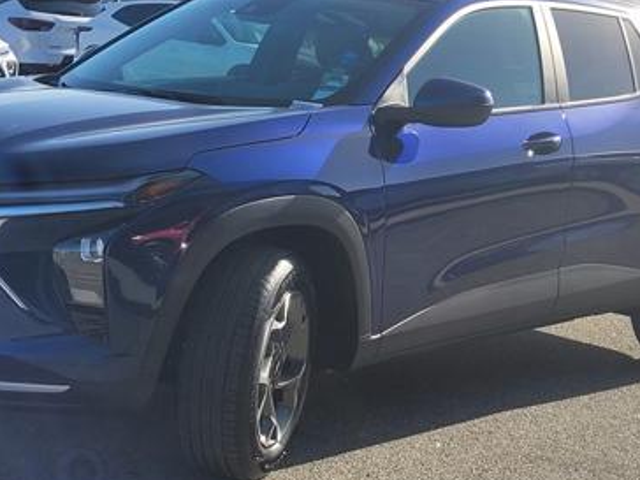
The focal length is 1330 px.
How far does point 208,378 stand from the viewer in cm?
417

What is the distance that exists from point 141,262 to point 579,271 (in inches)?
91.9

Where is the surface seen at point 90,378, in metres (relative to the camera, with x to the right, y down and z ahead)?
(-0.69, 0.42, 3.98)

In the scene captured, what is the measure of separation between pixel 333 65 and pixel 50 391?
176cm

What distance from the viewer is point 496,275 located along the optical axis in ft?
17.1

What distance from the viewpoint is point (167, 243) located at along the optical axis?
4.00 m

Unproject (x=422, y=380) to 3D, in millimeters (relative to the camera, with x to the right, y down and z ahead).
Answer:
(461, 632, 6026)

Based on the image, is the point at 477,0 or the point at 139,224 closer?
the point at 139,224

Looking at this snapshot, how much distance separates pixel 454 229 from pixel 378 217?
423mm

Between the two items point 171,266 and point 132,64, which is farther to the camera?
point 132,64

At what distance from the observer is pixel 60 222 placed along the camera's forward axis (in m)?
3.92

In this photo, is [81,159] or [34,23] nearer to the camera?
[81,159]

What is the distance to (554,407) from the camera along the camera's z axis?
19.0 feet

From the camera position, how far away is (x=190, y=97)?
4.92 metres

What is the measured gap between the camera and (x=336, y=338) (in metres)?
4.77

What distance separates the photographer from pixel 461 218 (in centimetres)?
497

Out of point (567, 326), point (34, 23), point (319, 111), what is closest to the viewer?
point (319, 111)

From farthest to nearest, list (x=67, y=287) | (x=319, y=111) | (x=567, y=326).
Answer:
(x=567, y=326)
(x=319, y=111)
(x=67, y=287)

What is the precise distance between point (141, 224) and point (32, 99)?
103cm

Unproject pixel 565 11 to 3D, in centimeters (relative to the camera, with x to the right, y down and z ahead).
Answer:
(107, -100, 584)

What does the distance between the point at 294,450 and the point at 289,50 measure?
1552 millimetres

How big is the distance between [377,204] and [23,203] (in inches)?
51.2

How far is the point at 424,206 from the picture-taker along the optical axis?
4814 mm
